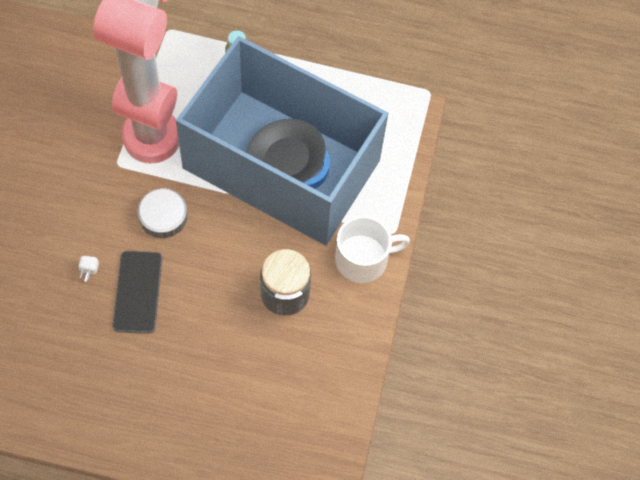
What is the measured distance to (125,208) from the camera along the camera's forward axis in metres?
2.052

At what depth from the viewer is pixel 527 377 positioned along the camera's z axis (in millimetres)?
2589

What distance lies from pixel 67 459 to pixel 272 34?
1.431 metres

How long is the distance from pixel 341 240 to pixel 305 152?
0.178 metres

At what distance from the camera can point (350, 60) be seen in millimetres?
2928

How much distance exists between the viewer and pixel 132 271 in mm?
1993

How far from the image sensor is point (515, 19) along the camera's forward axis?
9.851ft

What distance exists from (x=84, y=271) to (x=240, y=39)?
19.04 inches

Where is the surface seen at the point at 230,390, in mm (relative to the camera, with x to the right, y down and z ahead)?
(-149, 250, 1918)

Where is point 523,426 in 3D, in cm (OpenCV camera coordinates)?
(44.7, 41.0, 254.1)

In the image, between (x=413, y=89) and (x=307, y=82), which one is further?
(x=413, y=89)

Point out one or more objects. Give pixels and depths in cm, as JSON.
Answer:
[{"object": "plate", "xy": [290, 148], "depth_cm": 207.6}, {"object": "can", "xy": [162, 213], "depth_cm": 201.2}]

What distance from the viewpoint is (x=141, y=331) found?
194.7 centimetres

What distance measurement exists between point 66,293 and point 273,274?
368 mm

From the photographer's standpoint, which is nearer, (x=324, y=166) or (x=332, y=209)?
(x=332, y=209)

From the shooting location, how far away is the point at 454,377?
8.472 ft

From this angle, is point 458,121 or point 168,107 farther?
point 458,121

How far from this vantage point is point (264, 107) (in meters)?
2.148
